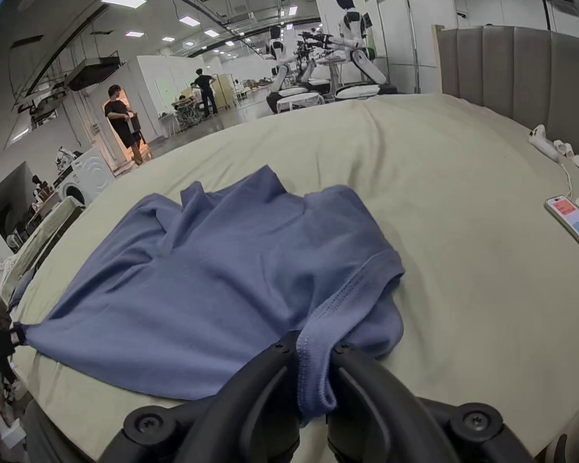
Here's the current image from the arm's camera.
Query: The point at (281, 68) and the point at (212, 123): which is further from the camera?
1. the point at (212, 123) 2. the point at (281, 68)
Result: 1.
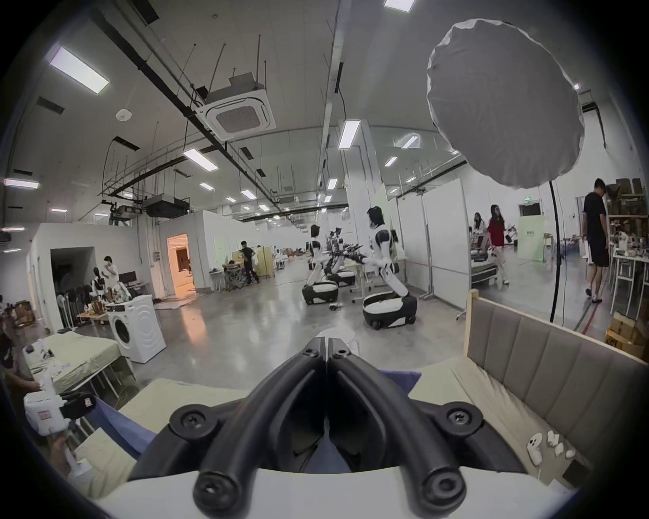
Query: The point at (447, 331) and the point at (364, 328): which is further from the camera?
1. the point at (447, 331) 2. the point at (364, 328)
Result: 2.
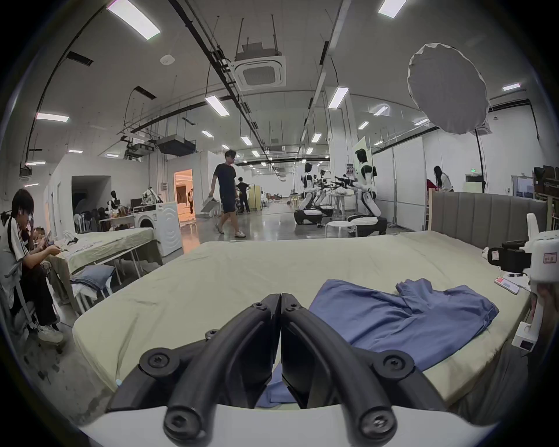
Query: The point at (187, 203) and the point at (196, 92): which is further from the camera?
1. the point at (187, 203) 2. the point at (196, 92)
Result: 1.
